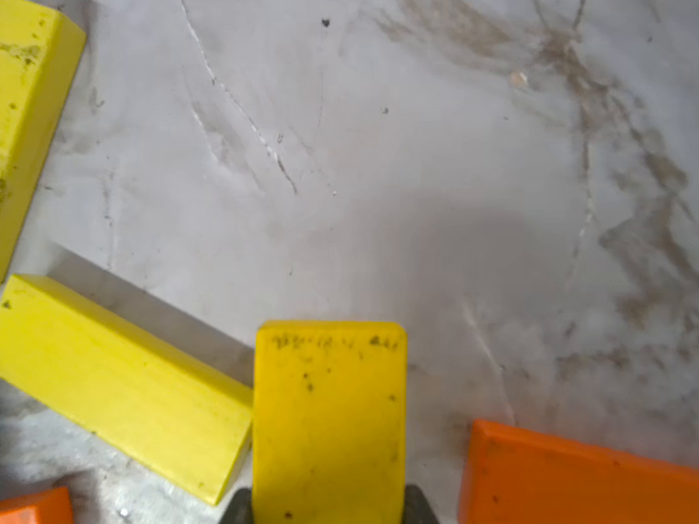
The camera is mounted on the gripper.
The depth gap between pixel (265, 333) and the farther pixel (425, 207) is six centimetres.
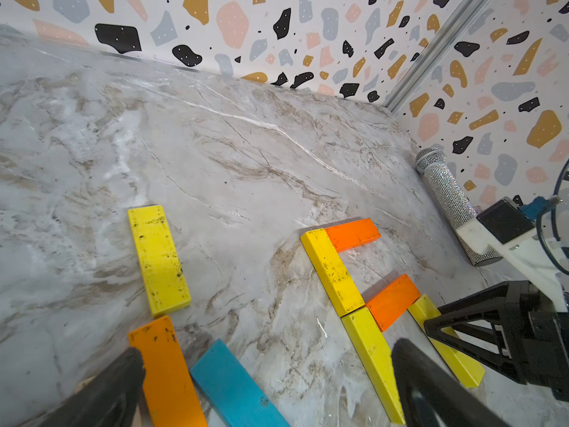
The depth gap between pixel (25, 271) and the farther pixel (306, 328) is eight centimetres.
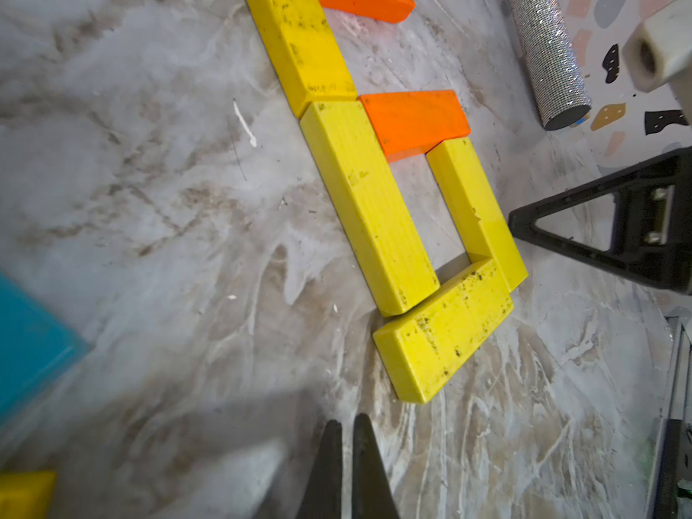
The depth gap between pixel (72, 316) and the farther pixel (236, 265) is three centimetres.
